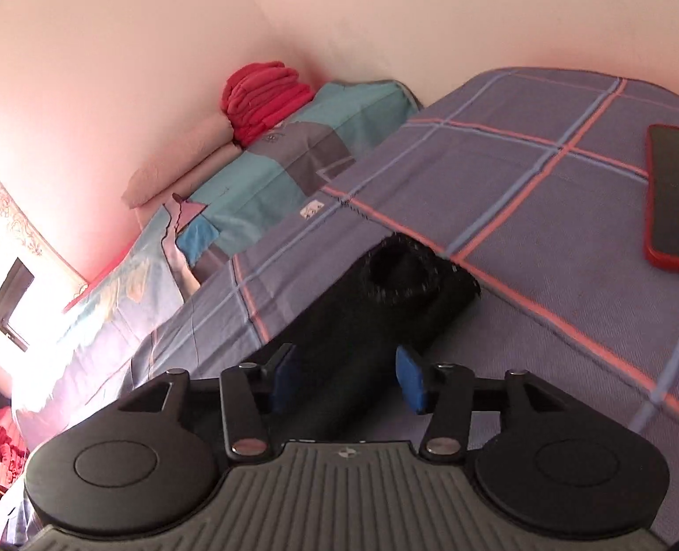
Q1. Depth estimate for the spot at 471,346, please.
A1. ~172 millimeters

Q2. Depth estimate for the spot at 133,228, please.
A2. ~1260 millimeters

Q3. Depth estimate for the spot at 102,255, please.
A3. ~1248 millimeters

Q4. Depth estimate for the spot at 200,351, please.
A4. ~311 millimeters

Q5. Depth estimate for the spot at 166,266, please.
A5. ~753 millimeters

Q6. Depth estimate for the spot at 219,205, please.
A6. ~782 millimeters

